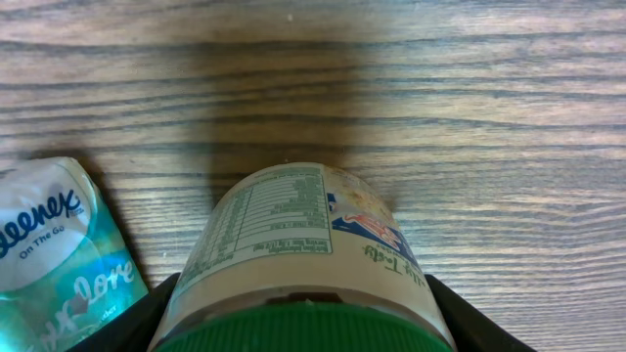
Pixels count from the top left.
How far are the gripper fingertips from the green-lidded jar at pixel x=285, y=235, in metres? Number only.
0.031
